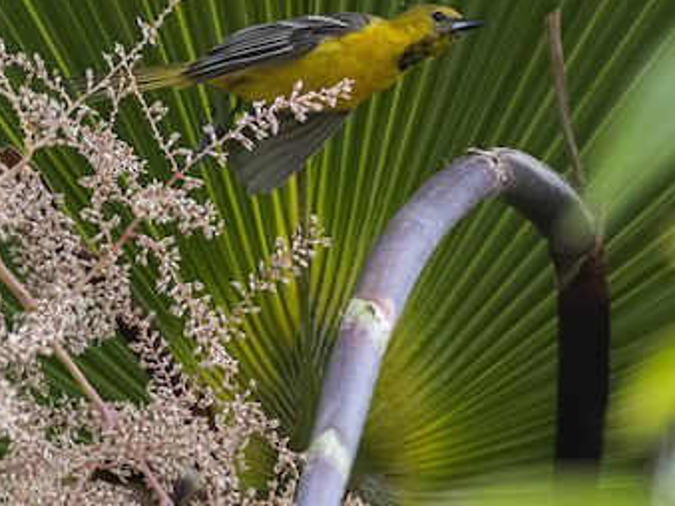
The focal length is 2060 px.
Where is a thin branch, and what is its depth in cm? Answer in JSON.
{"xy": [562, 94], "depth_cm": 80.2}
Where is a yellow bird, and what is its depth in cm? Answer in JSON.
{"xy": [315, 68], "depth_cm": 108.9}
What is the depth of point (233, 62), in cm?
97.9
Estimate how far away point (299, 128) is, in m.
1.008
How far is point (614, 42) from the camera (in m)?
0.982
